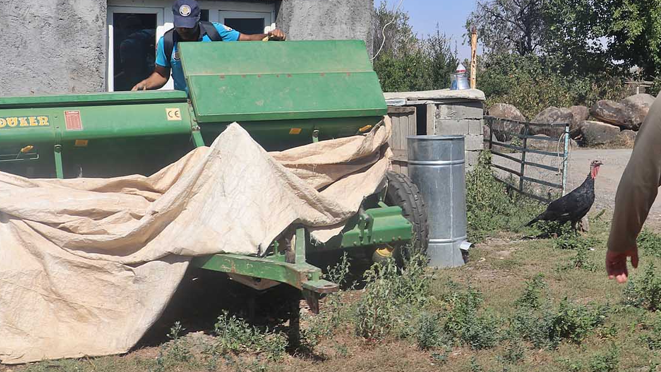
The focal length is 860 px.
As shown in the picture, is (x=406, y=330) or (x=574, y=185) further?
(x=574, y=185)

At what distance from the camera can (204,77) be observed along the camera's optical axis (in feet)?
21.7

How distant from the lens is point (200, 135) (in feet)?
21.3

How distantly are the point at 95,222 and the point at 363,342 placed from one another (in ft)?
6.38

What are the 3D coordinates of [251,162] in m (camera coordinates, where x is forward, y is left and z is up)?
(5.99, 0.55, 0.16)

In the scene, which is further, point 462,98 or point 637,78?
point 637,78

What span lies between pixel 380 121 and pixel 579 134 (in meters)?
19.3

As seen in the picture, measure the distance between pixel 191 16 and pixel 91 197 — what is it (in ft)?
6.64

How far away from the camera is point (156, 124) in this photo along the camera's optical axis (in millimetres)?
6425

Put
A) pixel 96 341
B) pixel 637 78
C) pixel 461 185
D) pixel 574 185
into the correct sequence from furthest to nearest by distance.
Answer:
1. pixel 637 78
2. pixel 574 185
3. pixel 461 185
4. pixel 96 341

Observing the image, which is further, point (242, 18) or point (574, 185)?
point (574, 185)

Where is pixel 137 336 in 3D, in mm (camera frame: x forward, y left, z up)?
(5630, 1247, -971)

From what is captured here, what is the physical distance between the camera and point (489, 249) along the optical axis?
29.4ft

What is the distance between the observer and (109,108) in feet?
21.0

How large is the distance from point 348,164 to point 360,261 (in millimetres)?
1224

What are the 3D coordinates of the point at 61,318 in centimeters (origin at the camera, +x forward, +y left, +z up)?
(572, 175, -87)

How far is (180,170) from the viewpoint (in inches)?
242

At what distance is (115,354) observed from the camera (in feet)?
18.5

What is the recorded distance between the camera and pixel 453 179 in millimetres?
8021

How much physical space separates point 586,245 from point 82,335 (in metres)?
4.97

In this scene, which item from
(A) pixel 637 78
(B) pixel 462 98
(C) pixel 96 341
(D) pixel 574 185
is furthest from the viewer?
(A) pixel 637 78

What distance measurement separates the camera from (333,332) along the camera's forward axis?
597cm

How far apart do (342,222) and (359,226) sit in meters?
0.21
